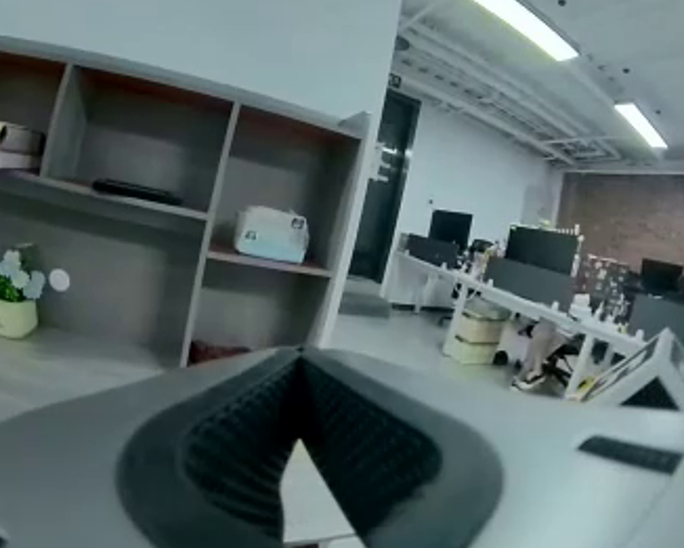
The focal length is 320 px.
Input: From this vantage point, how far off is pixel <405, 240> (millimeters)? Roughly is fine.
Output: 3660
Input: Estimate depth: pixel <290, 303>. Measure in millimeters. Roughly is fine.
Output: 719
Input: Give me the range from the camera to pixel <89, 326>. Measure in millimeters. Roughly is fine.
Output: 557
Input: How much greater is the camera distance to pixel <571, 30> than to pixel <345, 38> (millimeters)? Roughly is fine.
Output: 1187
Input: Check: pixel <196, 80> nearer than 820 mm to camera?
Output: yes
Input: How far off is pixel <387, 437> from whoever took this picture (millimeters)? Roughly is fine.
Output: 82
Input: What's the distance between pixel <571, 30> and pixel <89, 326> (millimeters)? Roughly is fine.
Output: 3354
